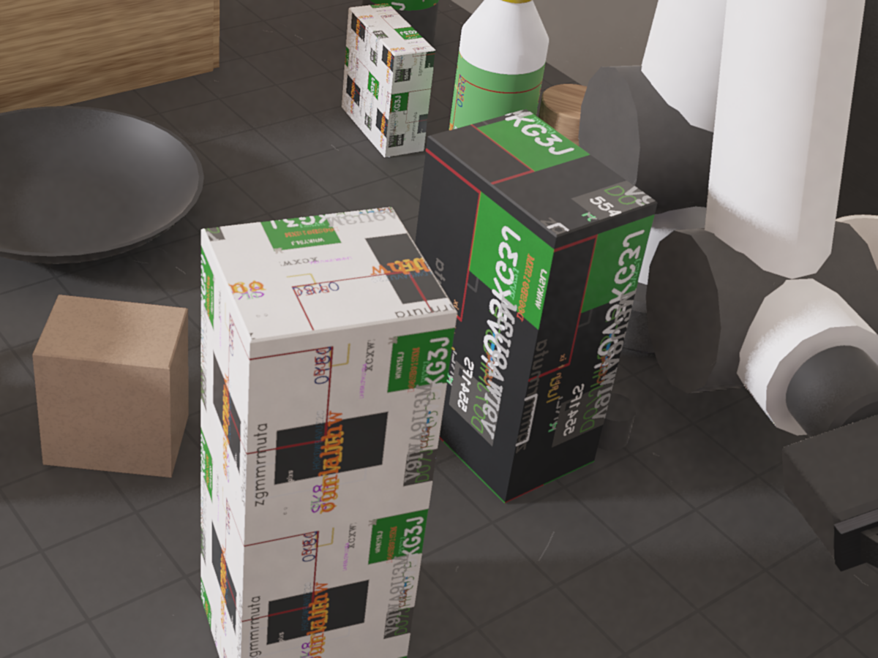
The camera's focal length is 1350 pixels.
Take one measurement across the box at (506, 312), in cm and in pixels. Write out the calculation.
True size ≈ 17.7 cm
Edge pixels: (469, 467), (552, 128)
Apparent size = √((552 − 469)² + (467 − 128)²) = 349 px
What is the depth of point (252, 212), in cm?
86.4
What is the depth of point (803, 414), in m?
0.625
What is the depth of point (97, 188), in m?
0.860
